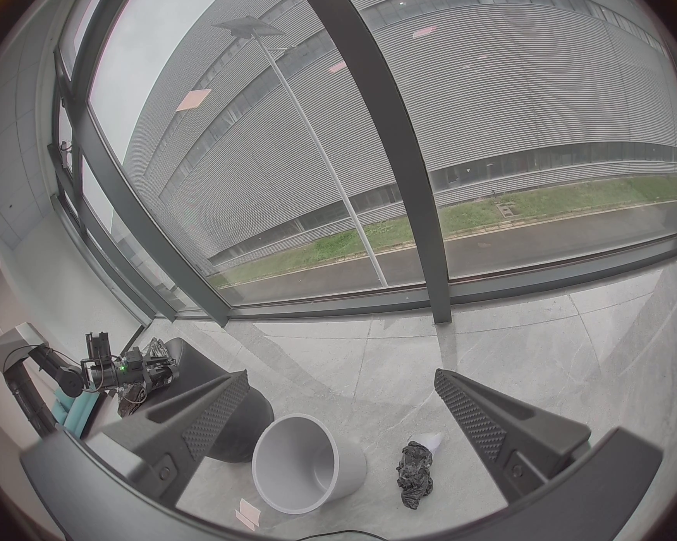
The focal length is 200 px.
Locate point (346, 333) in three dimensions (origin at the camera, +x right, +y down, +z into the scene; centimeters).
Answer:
(3.3, 27.8, 85.9)

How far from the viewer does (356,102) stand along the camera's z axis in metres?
0.437

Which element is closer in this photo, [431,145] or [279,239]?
[431,145]

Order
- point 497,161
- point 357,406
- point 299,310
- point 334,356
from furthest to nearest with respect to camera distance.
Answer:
point 299,310 > point 334,356 > point 357,406 > point 497,161

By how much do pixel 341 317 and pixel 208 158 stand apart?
905 mm

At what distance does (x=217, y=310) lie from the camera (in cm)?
135.7

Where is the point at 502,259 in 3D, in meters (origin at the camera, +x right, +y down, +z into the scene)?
(0.598, -0.043, 0.608)

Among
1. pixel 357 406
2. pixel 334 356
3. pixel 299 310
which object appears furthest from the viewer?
pixel 299 310

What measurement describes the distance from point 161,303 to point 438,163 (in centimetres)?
303.8

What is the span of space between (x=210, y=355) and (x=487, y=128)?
70.45 inches

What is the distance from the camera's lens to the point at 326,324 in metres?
0.960

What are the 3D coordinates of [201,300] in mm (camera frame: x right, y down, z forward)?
(-986, 213, 1259)

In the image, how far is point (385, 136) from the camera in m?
0.364

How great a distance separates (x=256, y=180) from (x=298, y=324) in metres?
0.726

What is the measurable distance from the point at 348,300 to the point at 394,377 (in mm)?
430

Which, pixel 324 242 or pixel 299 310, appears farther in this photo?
pixel 299 310

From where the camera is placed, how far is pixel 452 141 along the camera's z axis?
16.91 inches

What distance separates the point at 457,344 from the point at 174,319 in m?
3.001

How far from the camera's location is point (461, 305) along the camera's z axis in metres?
0.694

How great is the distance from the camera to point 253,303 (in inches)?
50.83

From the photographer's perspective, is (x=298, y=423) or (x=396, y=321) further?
(x=396, y=321)

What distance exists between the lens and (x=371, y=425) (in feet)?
1.705

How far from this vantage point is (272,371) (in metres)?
0.857
